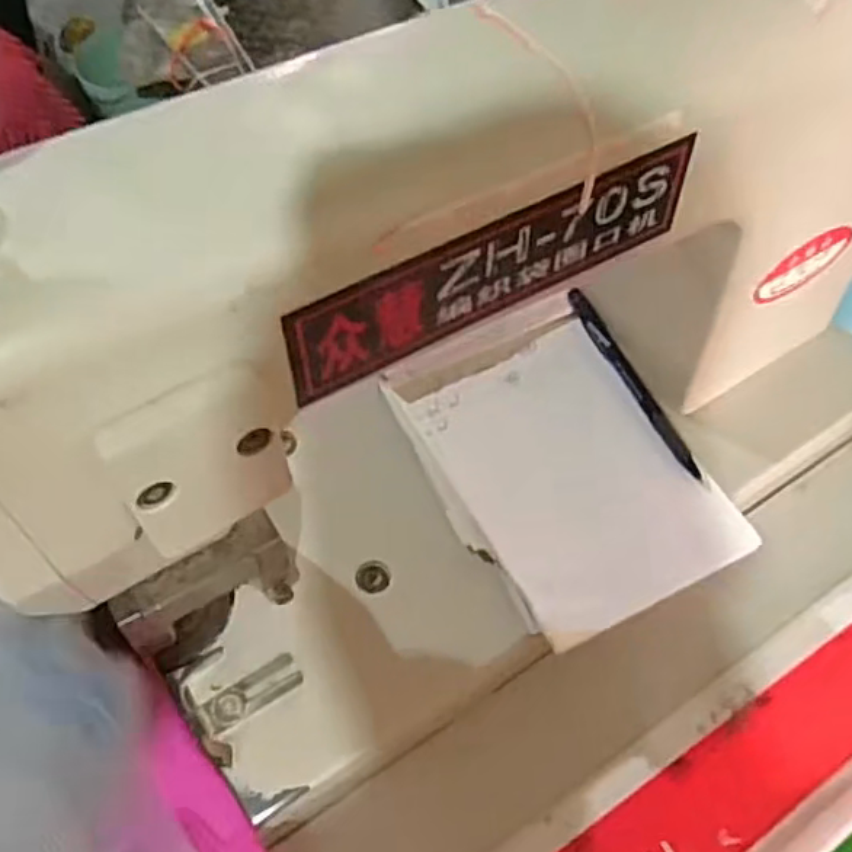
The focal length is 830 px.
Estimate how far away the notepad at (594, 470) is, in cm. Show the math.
Opposite edges: (520, 310), (671, 595)
Actual span ≈ 17.9 cm
Apparent span = √((671 − 520)² + (595 − 310)²) = 323 px
Distance = focal length × actual span / apparent span = 830 × 17.9 / 323 = 46.0 cm
